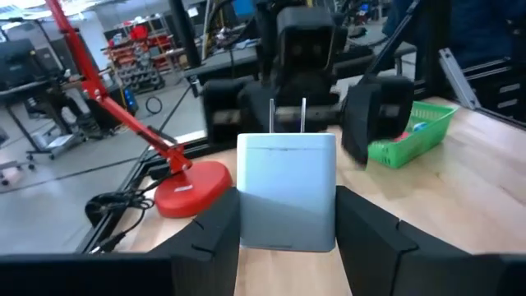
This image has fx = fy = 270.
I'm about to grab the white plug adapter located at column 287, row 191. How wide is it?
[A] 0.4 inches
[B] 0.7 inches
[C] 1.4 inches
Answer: C
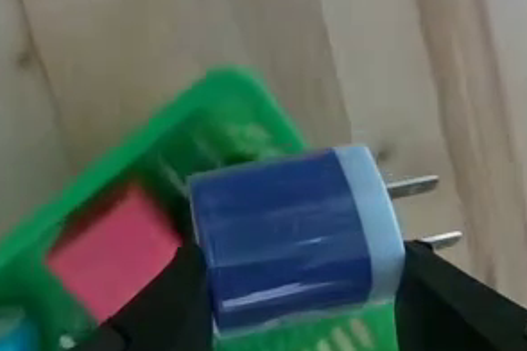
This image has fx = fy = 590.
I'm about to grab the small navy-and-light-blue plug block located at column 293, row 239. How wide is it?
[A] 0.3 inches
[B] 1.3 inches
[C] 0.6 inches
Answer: B
